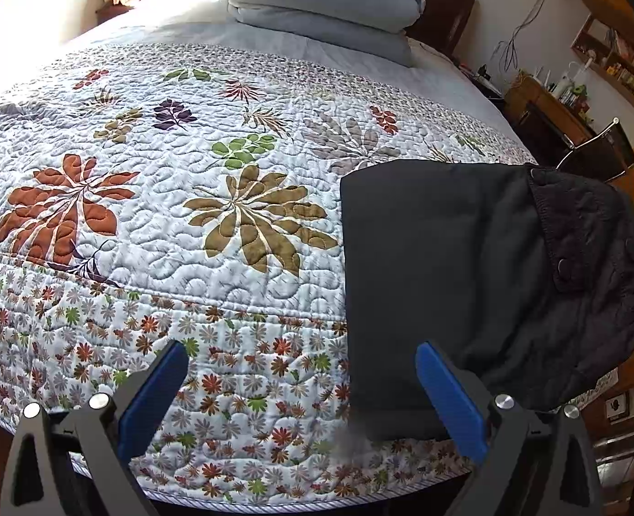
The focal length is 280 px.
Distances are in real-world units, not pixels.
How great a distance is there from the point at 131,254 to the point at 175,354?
5.49 inches

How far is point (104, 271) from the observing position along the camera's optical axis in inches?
6.92

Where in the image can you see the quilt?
(218, 258)

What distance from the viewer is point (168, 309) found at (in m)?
0.183

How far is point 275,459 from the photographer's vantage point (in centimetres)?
16.1

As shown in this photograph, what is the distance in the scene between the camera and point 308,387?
0.624ft

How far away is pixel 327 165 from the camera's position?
1.110 feet

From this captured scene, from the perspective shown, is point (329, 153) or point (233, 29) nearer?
point (329, 153)

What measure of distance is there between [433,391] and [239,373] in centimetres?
13.6

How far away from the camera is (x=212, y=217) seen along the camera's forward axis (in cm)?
23.9

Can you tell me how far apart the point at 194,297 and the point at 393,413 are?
0.167m

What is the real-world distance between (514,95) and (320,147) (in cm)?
213.9

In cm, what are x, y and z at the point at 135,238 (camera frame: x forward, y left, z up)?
(20.1, 15.2, 1.8)

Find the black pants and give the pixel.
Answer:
[432, 286]

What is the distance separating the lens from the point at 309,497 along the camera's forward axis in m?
0.153

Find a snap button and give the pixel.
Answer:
(567, 266)

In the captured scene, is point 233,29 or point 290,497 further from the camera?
point 233,29

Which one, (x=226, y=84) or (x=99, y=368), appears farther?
(x=226, y=84)

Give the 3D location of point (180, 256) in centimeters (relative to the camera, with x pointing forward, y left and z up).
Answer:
(20.7, 10.9, 0.1)

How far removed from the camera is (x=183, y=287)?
19.5 cm
